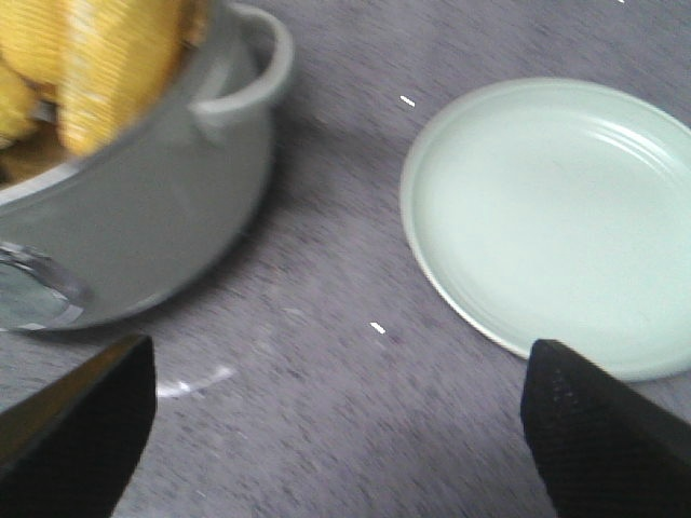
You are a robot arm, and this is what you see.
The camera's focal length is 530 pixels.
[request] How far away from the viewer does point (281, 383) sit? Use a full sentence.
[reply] The distance between the lens and point (281, 383) is 30.6 centimeters.
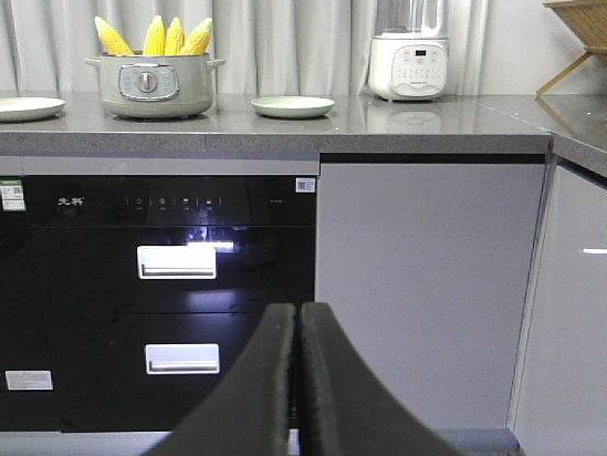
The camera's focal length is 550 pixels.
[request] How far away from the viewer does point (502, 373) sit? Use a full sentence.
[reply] The distance between the lens and point (502, 373) is 129.8 centimeters.
